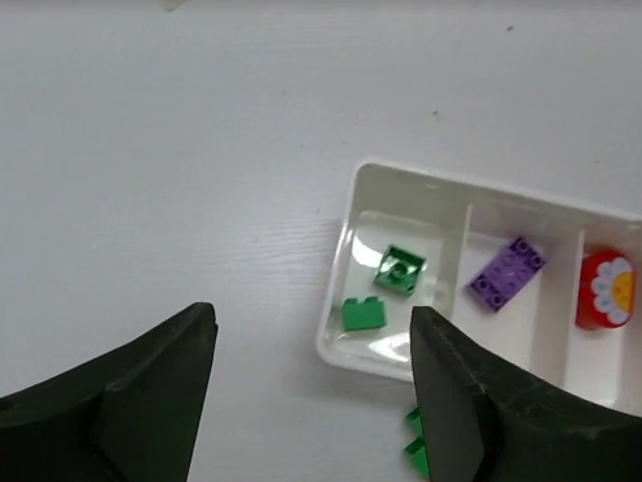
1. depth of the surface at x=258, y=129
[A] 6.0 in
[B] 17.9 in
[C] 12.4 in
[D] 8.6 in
B
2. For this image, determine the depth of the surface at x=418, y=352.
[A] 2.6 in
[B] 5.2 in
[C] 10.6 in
B
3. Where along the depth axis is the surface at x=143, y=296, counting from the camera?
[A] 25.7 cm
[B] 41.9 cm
B
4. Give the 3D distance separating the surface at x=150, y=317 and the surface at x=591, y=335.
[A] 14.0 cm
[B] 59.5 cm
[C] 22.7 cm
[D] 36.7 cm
D
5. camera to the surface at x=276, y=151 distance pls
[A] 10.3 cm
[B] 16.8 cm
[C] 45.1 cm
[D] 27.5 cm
C
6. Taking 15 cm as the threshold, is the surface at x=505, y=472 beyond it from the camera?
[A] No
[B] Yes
A
